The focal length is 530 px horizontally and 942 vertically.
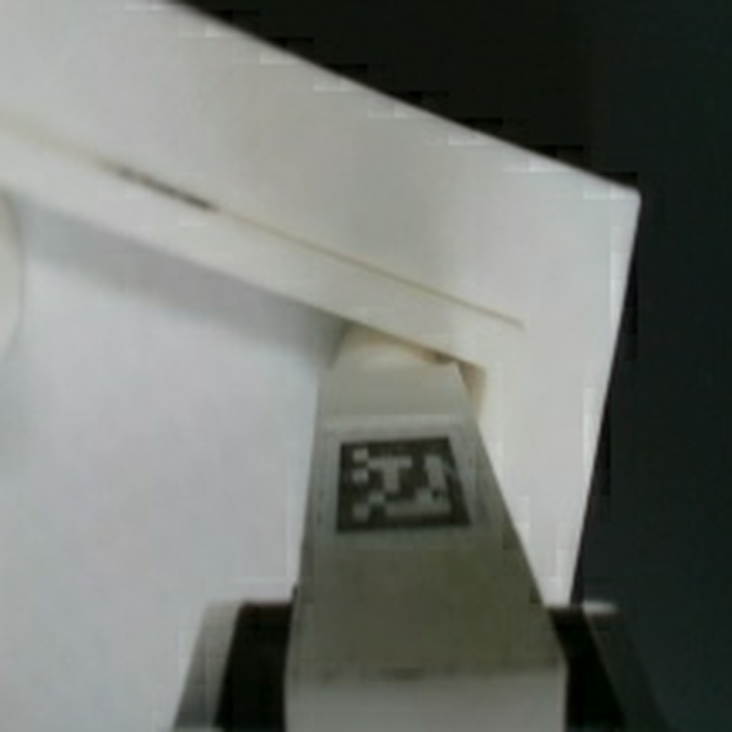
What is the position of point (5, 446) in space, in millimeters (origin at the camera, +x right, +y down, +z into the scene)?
(-100, 13, 150)

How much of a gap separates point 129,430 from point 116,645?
1.53 inches

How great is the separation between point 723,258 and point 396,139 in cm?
9.3

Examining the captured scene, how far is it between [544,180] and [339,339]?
58mm

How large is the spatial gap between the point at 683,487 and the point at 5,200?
0.185m

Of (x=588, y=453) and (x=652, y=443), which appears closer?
(x=588, y=453)

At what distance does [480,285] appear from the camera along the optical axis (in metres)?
0.113

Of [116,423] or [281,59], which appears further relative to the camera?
[116,423]

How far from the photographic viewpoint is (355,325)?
4.63 inches

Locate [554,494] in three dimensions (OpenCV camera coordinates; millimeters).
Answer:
(42, 16, 119)

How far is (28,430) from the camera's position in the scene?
0.149 metres

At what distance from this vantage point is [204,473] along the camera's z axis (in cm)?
15.0

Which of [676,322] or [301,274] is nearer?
[301,274]

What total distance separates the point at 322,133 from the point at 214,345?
0.053 m

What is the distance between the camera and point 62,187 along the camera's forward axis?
113 millimetres

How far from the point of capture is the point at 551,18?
0.131 meters

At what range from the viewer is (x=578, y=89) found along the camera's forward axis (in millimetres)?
133

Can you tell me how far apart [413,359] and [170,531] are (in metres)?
0.081

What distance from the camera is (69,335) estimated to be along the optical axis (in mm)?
144

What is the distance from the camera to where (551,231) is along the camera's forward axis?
0.111 metres

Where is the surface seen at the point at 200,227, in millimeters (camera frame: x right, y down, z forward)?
(-35, -16, 113)
